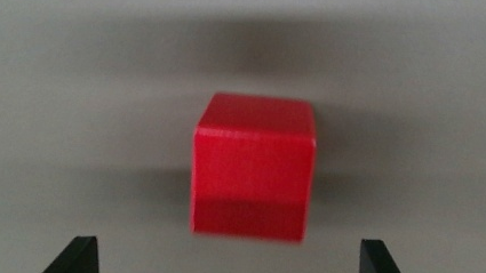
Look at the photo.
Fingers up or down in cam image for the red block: up
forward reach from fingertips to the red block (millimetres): 19
